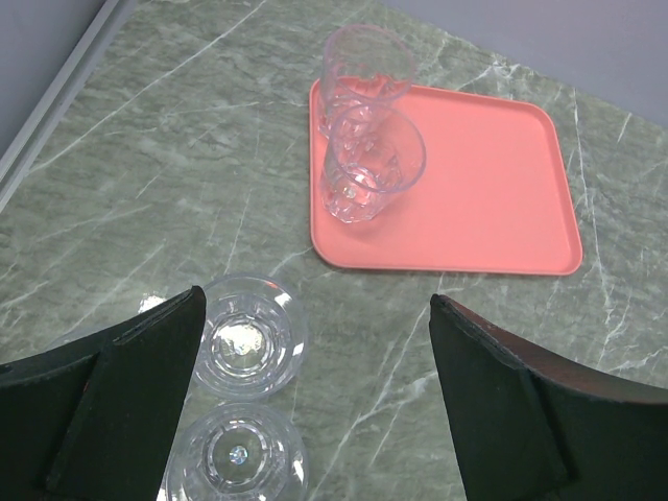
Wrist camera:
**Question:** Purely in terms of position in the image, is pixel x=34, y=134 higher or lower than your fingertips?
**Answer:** Pixel x=34, y=134 is higher in the image.

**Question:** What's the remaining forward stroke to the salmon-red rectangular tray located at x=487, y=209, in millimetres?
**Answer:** 245 millimetres.

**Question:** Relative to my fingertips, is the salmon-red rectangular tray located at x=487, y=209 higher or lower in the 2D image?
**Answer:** The salmon-red rectangular tray located at x=487, y=209 is higher in the 2D image.

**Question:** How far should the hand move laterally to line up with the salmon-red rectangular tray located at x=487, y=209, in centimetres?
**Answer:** Estimate: 17.4 centimetres to the right.

